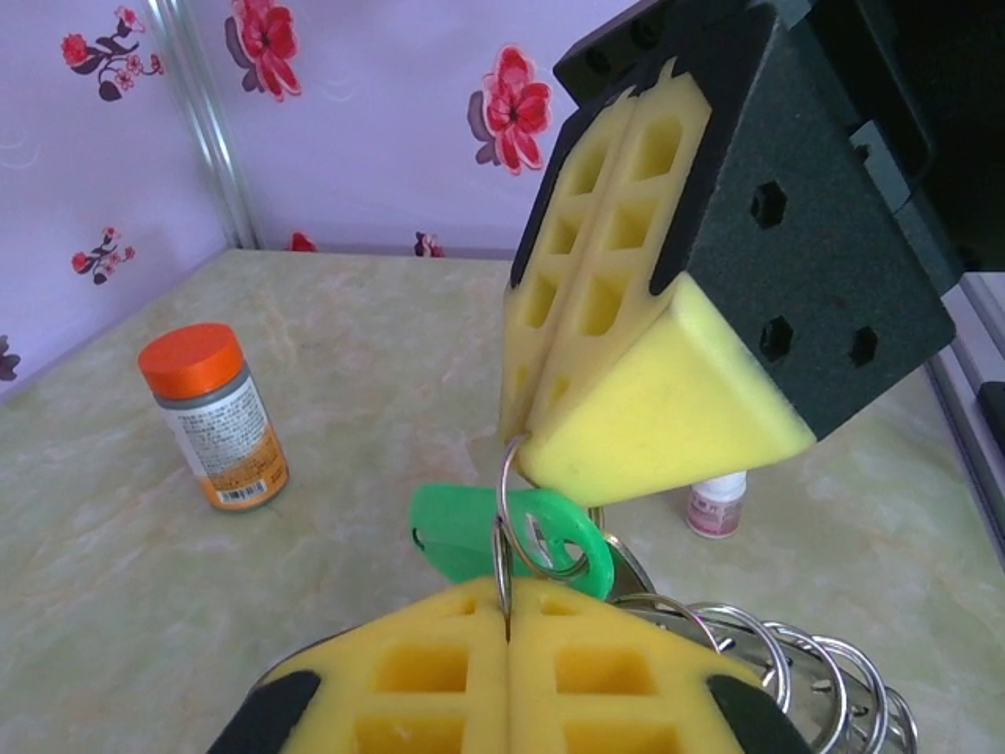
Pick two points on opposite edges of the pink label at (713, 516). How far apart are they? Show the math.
Actual size ≈ 2.7 cm
Opposite edges: (688, 511), (739, 522)
Apparent size = √((739 − 688)² + (522 − 511)²) = 52 px
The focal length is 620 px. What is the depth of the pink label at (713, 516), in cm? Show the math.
Depth = focal length × actual size ÷ apparent size = 620 × 2.7 ÷ 52 = 32.2 cm
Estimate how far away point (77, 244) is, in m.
0.59
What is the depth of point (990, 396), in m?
0.39
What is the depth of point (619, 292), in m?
0.09
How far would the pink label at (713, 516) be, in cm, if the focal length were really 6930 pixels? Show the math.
Depth = focal length × actual size ÷ apparent size = 6930 × 2.7 ÷ 52 = 359.8 cm
